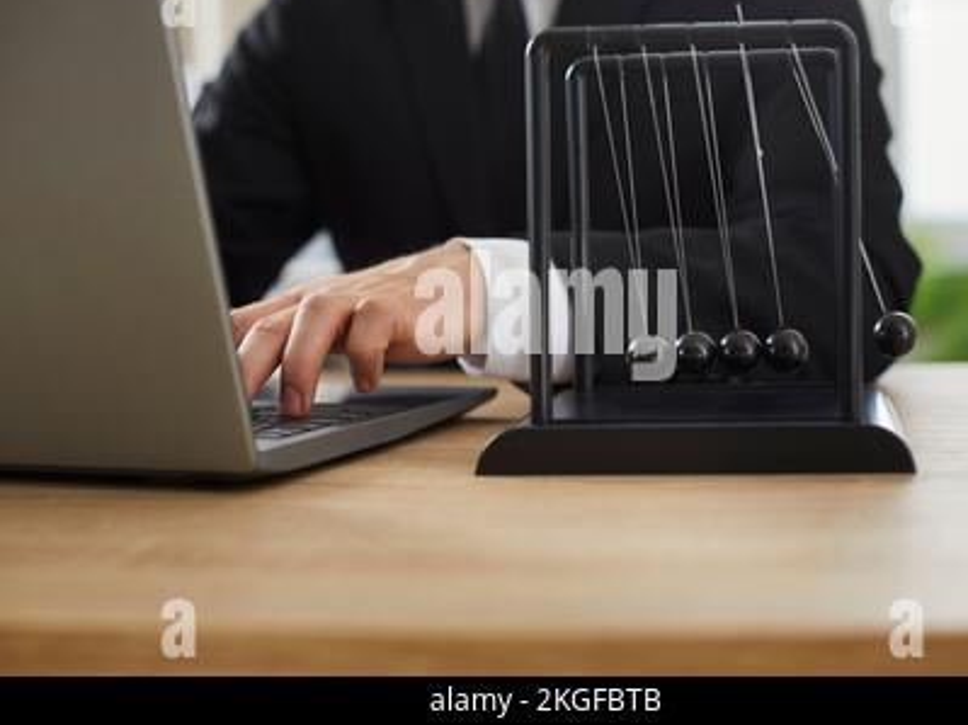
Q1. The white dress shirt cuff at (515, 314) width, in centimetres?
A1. 7.0 cm

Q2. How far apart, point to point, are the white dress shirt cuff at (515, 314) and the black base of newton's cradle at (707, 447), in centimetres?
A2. 22.1 cm

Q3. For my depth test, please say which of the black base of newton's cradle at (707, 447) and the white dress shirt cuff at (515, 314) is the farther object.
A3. the white dress shirt cuff

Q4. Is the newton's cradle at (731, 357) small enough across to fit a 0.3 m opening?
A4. yes

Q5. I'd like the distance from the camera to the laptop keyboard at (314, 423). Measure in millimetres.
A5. 1064 mm

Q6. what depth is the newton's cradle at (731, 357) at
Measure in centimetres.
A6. 102.4 cm

